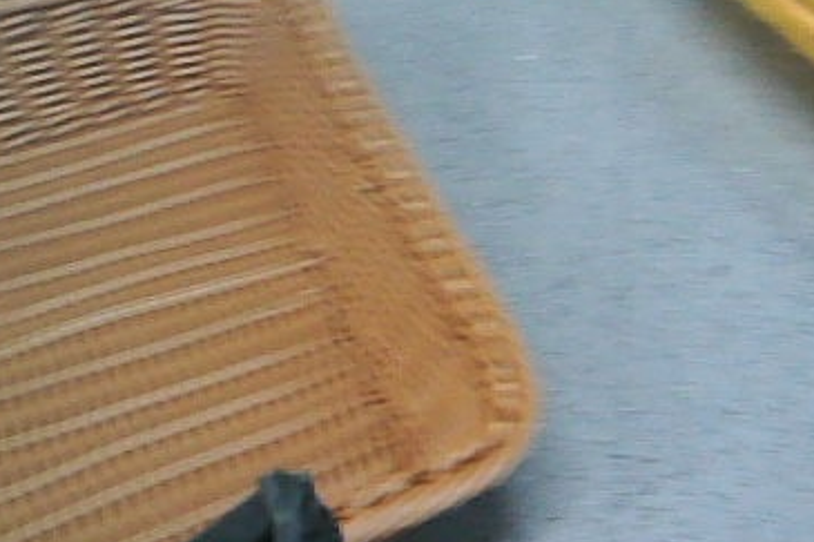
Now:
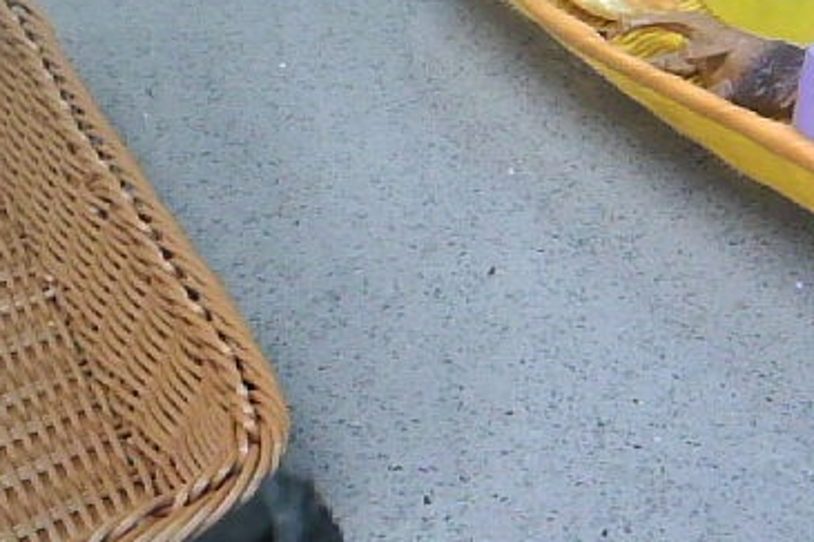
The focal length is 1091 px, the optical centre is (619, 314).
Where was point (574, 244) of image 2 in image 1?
[802, 249]
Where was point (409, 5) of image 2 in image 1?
[648, 2]
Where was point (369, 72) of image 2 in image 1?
[607, 67]
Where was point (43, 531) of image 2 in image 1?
hidden
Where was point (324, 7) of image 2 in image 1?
[567, 2]
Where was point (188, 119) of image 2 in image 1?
[439, 104]
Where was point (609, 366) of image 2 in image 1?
out of view
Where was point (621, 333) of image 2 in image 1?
out of view
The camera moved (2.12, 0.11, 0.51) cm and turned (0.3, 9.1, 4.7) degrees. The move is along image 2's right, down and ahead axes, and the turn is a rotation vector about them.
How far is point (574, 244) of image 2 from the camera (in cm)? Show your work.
In image 1: (802, 249)
Lens distortion: small
With the camera's turn undone = (802, 249) rotated by (-0.3, -9.1, -4.7) degrees = (622, 248)
Shift in x = 622 − 574 = 48 px
Pixels from centre = 622 − 619 = 3 px
Depth = (focal length × move right − pixels from centre × move ahead) / shift = (1091 × 2.12 − 3 × 0.51) / 48 = (2312.92 − 1.53) / 48 = 2311.39 / 48 = 48.2 cm
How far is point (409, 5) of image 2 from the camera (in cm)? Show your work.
In image 1: (648, 2)
Lens distortion: small
With the camera's turn undone = (648, 2) rotated by (-0.3, -9.1, -4.7) degrees = (448, 11)
Shift in x = 448 − 409 = 39 px
Pixels from centre = 448 − 619 = -171 px
Depth = (focal length × move right − pixels from centre × move ahead) / shift = (1091 × 2.12 − (-171) × 0.51) / 39 = (2312.92 − (-87.21)) / 39 = 2400.13 / 39 = 61.5 cm
